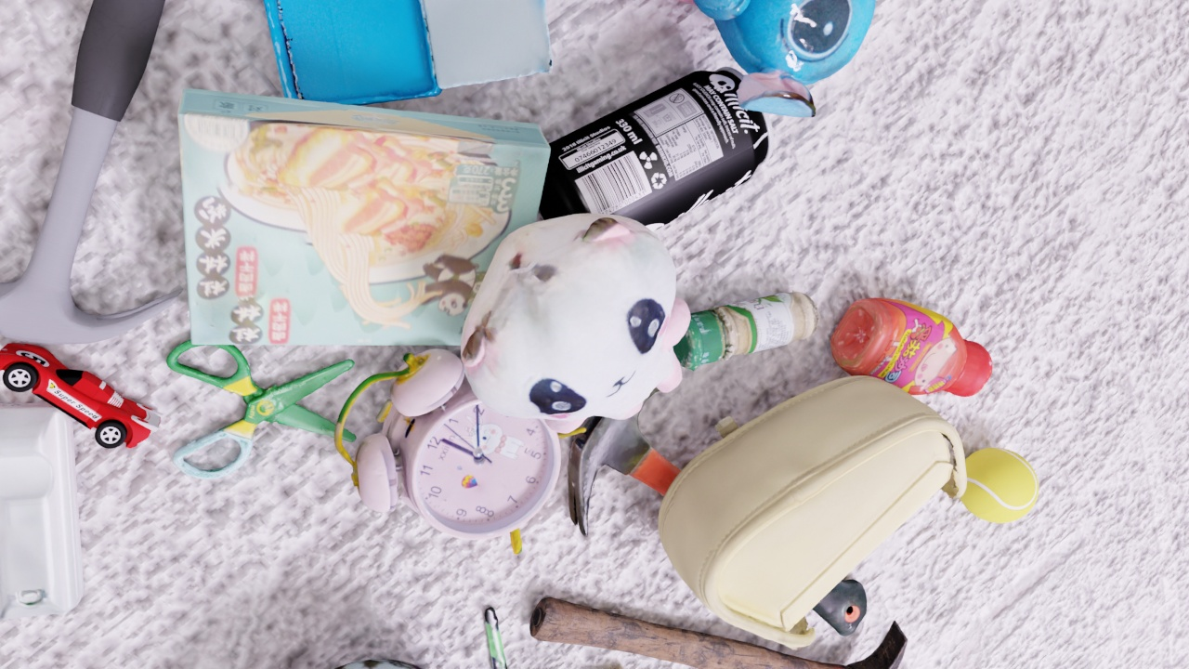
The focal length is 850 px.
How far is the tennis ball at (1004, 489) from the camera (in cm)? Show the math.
Opposite edges: (960, 497), (1037, 497)
Physical size ≈ 6.7 cm
Apparent size = 1037 − 960 = 77 px
Depth = focal length × physical size ÷ apparent size = 850 × 6.7 ÷ 77 = 74.0 cm
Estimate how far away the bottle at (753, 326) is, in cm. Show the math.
Opposite edges: (674, 347), (816, 309)
Physical size ≈ 10.9 cm
Apparent size = √((816 − 674)² + (347 − 309)²) = 147 px
Depth = focal length × physical size ÷ apparent size = 850 × 10.9 ÷ 147 = 63.0 cm
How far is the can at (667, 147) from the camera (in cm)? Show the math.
Opposite edges: (542, 218), (756, 111)
Physical size ≈ 15.6 cm
Apparent size = √((756 − 542)² + (218 − 111)²) = 239 px
Depth = focal length × physical size ÷ apparent size = 850 × 15.6 ÷ 239 = 55.5 cm
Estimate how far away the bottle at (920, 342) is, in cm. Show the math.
Opposite edges: (837, 324), (990, 375)
Physical size ≈ 13.1 cm
Apparent size = √((990 − 837)² + (375 − 324)²) = 161 px
Depth = focal length × physical size ÷ apparent size = 850 × 13.1 ÷ 161 = 69.2 cm
